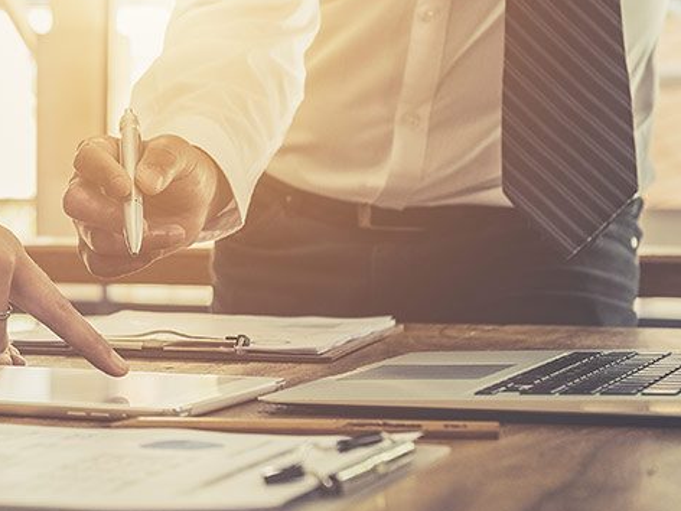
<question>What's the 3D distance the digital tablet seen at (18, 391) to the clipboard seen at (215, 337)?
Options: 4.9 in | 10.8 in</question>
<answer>10.8 in</answer>
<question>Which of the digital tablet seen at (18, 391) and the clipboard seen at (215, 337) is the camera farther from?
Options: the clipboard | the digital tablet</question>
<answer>the clipboard</answer>
